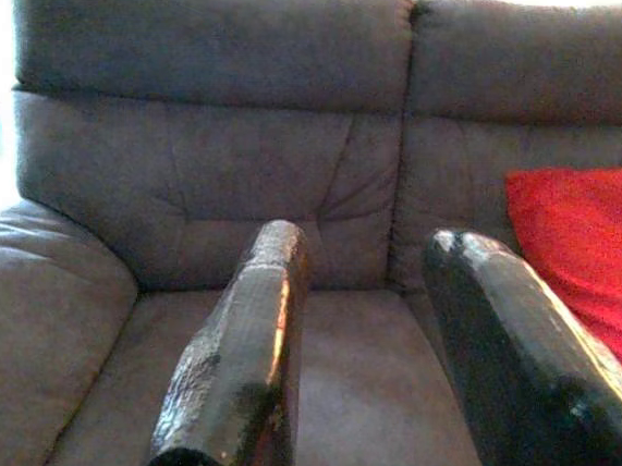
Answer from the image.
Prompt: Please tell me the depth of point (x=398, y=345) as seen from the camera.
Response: 641 mm

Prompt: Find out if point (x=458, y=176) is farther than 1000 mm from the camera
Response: no

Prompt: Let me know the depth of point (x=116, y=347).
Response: 598 mm

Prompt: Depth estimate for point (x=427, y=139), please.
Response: 771 mm

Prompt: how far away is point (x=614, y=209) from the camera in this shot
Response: 719 mm

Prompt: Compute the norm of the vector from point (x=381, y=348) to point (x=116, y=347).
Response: 367 mm

